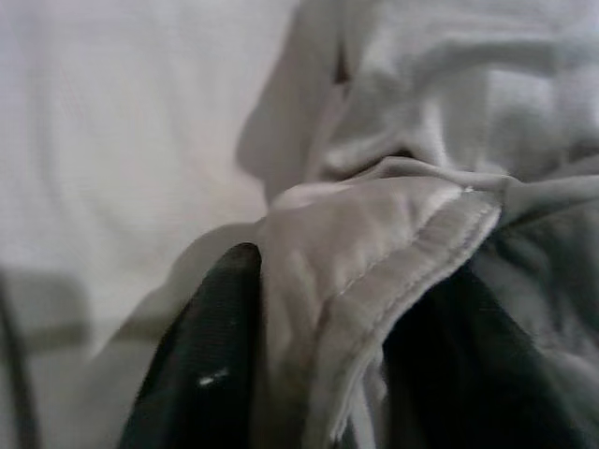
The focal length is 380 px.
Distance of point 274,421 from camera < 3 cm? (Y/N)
N
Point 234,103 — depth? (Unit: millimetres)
108 mm
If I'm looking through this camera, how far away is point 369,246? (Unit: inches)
2.7 in
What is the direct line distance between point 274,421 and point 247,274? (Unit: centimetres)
2.9 cm
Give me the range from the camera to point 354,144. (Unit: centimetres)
9.6 cm
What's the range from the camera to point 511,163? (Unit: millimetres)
86 mm
